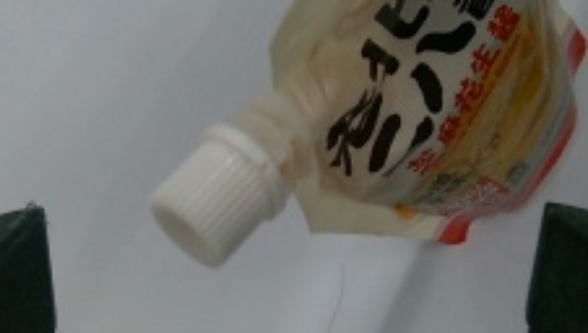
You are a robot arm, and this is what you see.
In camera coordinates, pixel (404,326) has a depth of 21.5 cm.
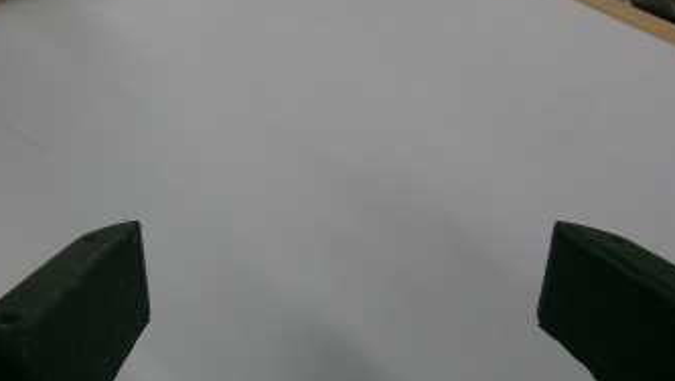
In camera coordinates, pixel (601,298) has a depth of 8.3 cm.
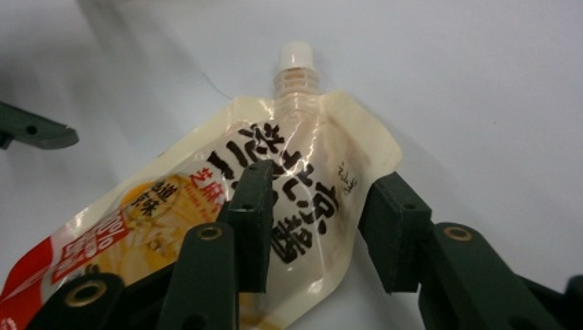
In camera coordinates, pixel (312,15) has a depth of 17.0 cm.
